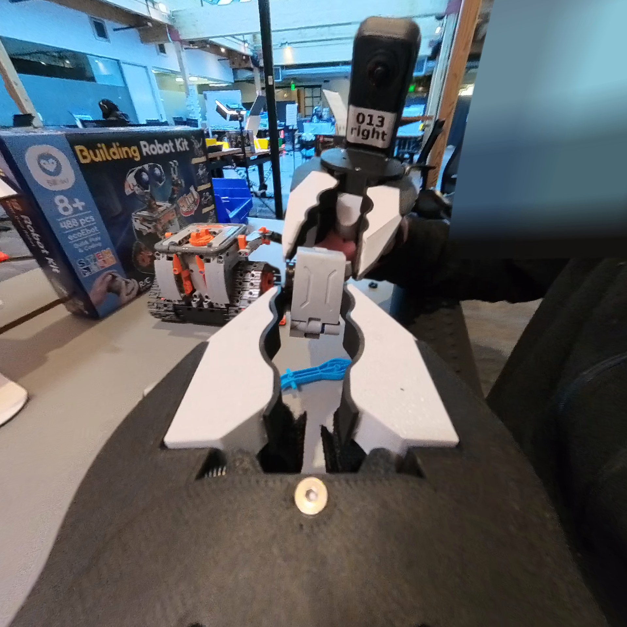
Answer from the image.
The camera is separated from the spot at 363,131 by 9 inches.
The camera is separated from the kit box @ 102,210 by 14 inches.
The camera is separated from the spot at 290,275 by 5 inches.
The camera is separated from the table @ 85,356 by 13 inches.
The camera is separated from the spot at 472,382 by 11 inches.
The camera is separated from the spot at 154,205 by 17 inches.
